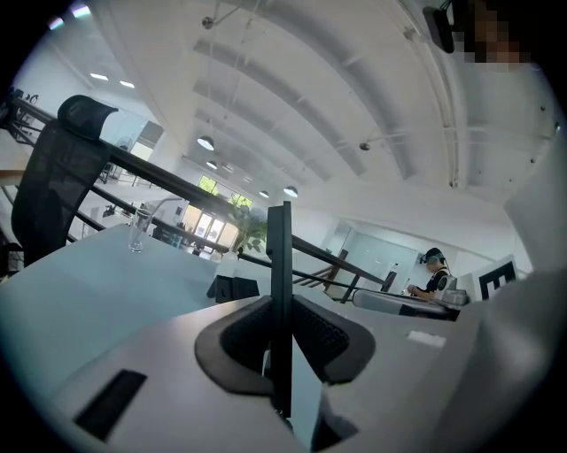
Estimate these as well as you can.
Estimate the depth separation of pixel (206, 119) relative to the thin dark slab at (281, 257).
approx. 3.76 m
State how much farther from the camera pixel (321, 152) is than pixel (406, 218).
approx. 1.46 m
Out of pixel (279, 236) and pixel (236, 126), which is closer in?
pixel (279, 236)
what is distance of pixel (198, 301) to the camera
approx. 0.29 m
Estimate the camera's range to pixel (205, 205).
approx. 0.57 m
